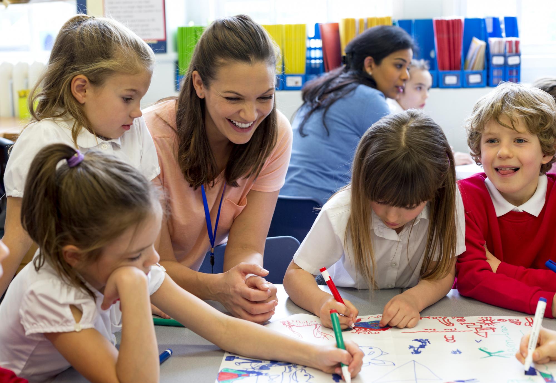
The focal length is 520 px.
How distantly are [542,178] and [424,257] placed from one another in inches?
14.8

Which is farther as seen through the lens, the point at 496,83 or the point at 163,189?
the point at 496,83

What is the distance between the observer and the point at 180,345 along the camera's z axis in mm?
956

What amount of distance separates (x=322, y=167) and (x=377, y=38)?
2.30 ft

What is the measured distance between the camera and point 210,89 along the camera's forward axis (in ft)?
3.96

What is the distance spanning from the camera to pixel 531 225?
125 centimetres

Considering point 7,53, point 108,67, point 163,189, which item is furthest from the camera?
point 7,53

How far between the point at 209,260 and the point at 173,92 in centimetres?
204

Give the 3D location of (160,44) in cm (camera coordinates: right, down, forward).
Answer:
(-73, -91, 323)

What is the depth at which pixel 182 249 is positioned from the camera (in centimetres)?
141

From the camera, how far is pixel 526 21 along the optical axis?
3.22 meters

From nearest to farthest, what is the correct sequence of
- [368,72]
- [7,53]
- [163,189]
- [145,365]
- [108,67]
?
1. [145,365]
2. [108,67]
3. [163,189]
4. [368,72]
5. [7,53]

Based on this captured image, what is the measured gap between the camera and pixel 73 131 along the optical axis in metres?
1.04

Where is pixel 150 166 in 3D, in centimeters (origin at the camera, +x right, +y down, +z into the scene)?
(-29, -6, 118)

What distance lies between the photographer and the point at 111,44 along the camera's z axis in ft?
3.55

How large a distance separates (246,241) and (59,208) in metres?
0.63

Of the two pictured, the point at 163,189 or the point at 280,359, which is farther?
the point at 163,189

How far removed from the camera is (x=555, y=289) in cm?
111

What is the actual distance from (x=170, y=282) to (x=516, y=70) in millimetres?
2717

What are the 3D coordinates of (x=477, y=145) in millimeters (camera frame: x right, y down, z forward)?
(498, -114, 1300)

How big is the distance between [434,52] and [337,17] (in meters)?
0.68

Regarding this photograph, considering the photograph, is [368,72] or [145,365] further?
[368,72]

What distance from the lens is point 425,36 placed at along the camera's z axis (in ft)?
10.1
